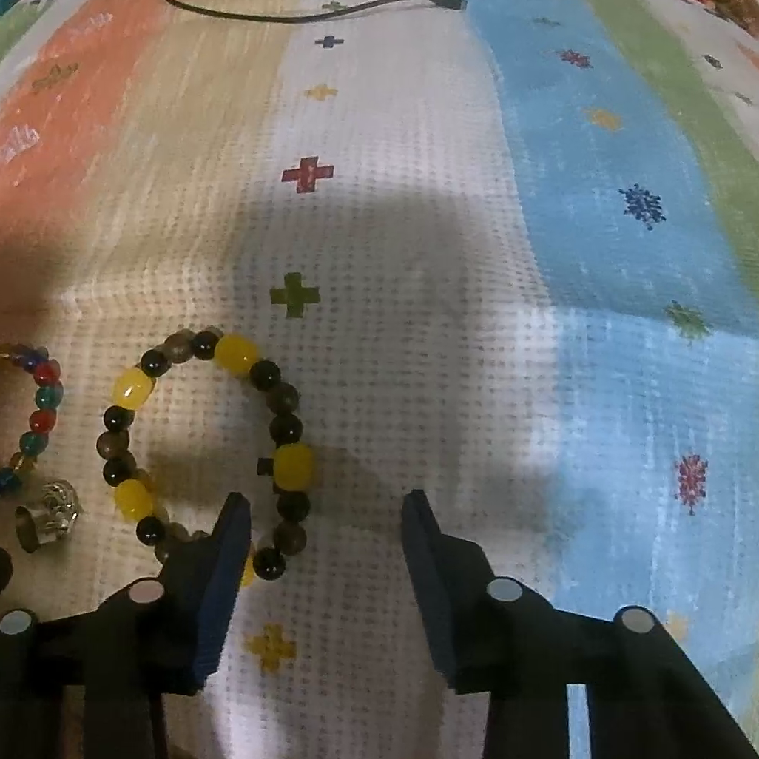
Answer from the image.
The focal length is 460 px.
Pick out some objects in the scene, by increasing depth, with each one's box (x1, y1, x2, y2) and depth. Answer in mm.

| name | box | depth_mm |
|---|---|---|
| colorful beaded bracelet | [96, 327, 313, 581] | 132 |
| silver ring | [15, 480, 81, 553] | 136 |

